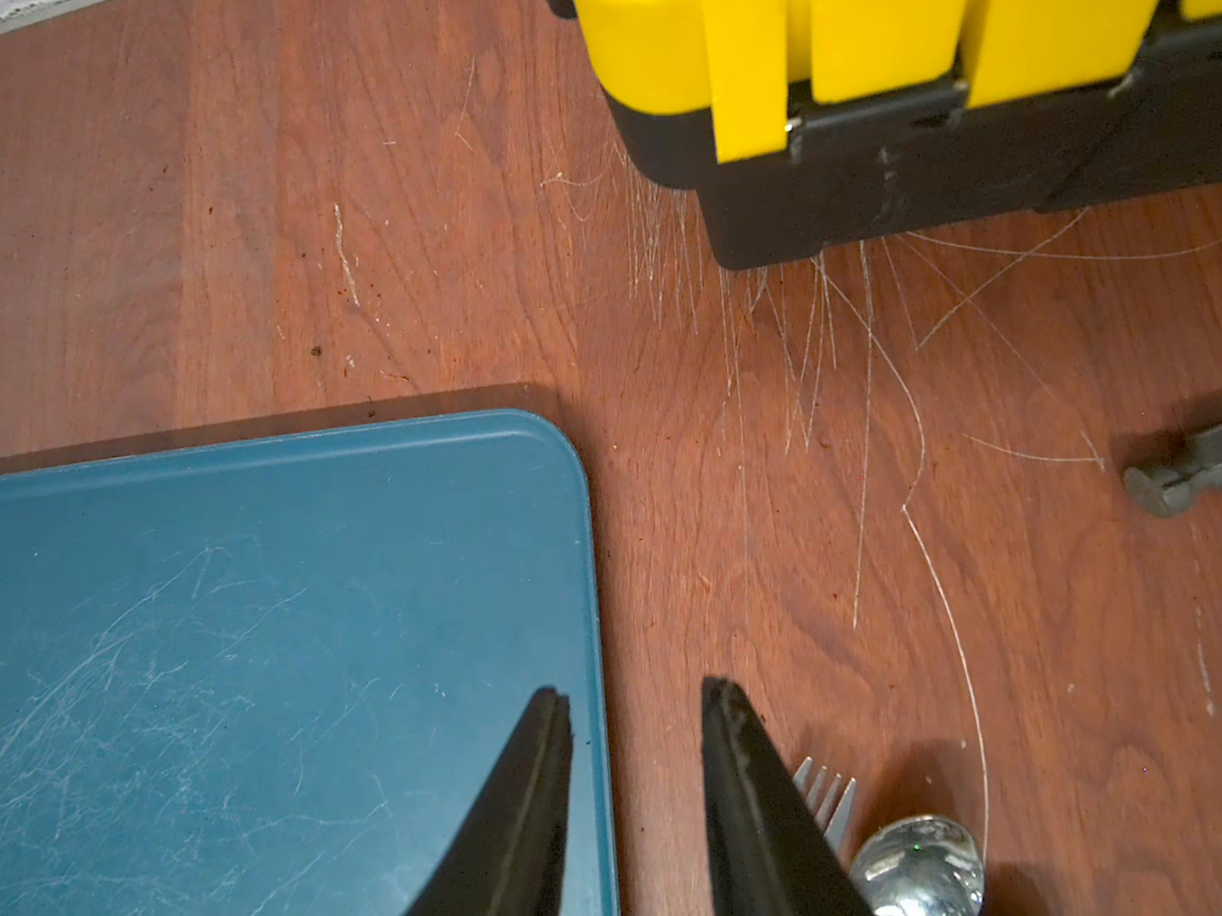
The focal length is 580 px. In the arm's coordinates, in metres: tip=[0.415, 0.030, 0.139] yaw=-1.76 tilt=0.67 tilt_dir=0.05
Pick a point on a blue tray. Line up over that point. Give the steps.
Blue tray: pixel (206, 601)
Where the gripper would land: (711, 606)
Error right in the picture ≈ -0.224 m
Error up in the picture ≈ -0.006 m
Picture right, in the arm's axes = (cos(yaw), sin(yaw)) = (cos(-1.76), sin(-1.76)) = (-0.188, -0.982)
Picture up, in the arm's axes = (-sin(yaw), cos(yaw)) = (0.982, -0.188)
Move = error right × picture right + error up × picture up = -0.224 × (-0.188, -0.982) + (-0.006) × (0.982, -0.188) = (0.036, 0.221) m
Goal = tip + move = (0.415, 0.030) + (0.036, 0.221) = (0.451, 0.251) m
Distance to move = √(0.036² + 0.221²) = 0.224 m
Already lined up (within 0.02 m)? 0.224 ≥ 0.02, so no
